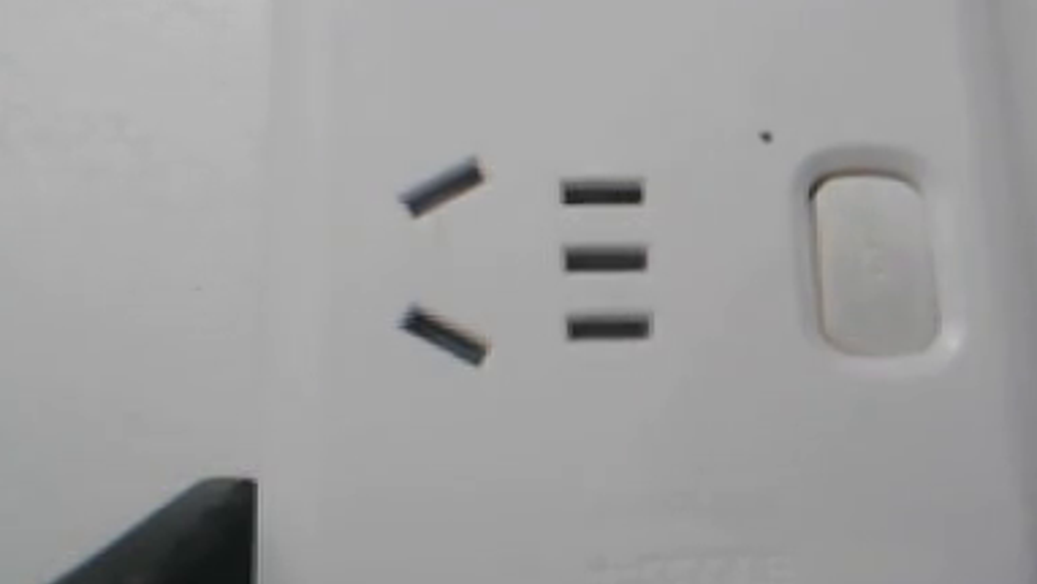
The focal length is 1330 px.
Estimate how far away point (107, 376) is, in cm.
13.8
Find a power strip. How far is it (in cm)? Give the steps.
Position in the image: (666, 536)
Opposite edges: (272, 282), (1022, 282)
Size in pixels = 1022 - 272 = 750 px
Real size: about 7.0 cm
Depth = focal length * real size / size in pixels = 1330 * 7.0 / 750 = 12.4 cm
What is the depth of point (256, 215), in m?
0.144
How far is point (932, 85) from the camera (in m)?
0.132
